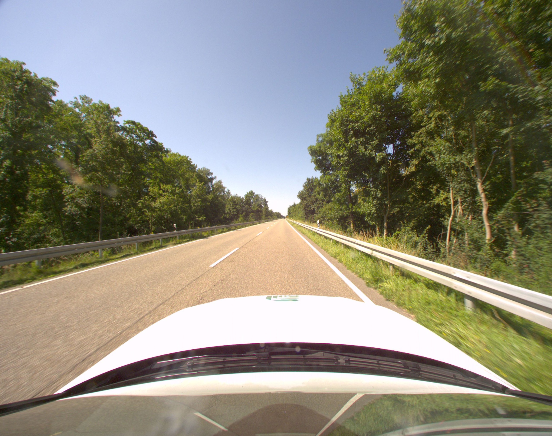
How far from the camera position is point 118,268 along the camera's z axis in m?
6.80

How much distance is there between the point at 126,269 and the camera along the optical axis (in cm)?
657

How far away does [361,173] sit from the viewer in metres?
13.6

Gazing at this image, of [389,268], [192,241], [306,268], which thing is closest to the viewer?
[389,268]

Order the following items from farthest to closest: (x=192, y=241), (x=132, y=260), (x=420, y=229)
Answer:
(x=420, y=229) → (x=192, y=241) → (x=132, y=260)

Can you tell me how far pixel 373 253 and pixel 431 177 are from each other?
958cm

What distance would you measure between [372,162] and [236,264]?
30.1 ft

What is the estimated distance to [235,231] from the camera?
24807 millimetres

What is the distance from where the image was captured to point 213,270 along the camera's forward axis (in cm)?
619

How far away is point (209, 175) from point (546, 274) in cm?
7352

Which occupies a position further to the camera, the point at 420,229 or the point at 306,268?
the point at 420,229

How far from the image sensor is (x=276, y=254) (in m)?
8.74

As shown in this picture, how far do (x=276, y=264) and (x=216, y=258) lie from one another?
2602 mm

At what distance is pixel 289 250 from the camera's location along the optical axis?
32.3 feet

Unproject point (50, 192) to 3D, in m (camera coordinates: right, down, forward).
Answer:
(-17.02, -1.79, 15.32)

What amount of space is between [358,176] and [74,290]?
1490 centimetres

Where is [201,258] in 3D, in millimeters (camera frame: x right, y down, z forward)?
(-3040, 1604, 7993)

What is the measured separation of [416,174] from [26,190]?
23145 mm

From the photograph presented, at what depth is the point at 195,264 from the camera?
23.2 feet

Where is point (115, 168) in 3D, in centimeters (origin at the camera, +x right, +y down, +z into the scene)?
(-1283, -372, 1608)

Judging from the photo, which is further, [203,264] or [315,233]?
[315,233]

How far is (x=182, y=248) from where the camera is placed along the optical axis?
10828mm
